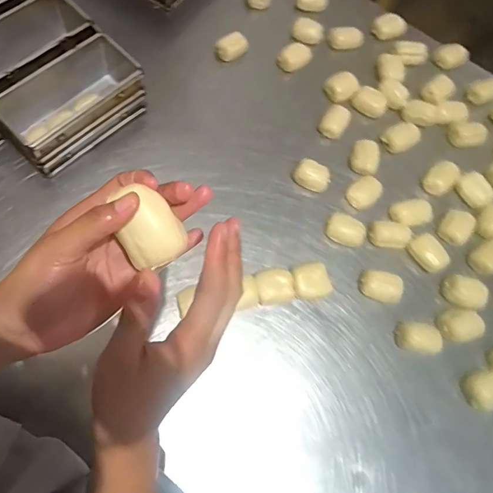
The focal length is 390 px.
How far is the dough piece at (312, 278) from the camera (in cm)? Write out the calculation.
Edge pixels: (293, 285), (332, 285)
Actual span ≈ 5.9 cm
Span in the image = 332 - 293 = 39 px
Distance = focal length * actual span / span in the image = 390 * 5.9 / 39 = 59.0 cm
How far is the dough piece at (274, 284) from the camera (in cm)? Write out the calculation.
Edge pixels: (257, 290), (293, 281)
Actual span ≈ 5.6 cm
Span in the image = sqrt((293 - 257)^2 + (290 - 281)^2) = 37 px
Distance = focal length * actual span / span in the image = 390 * 5.6 / 37 = 59.0 cm
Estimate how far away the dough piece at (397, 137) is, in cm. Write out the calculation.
Edge pixels: (385, 148), (417, 127)
Actual span ≈ 6.8 cm
Span in the image = sqrt((417 - 385)^2 + (148 - 127)^2) = 38 px
Distance = focal length * actual span / span in the image = 390 * 6.8 / 38 = 69.8 cm
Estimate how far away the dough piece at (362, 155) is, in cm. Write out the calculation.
Edge pixels: (364, 139), (364, 175)
Actual span ≈ 6.0 cm
Span in the image = 175 - 139 = 36 px
Distance = focal length * actual span / span in the image = 390 * 6.0 / 36 = 65.0 cm
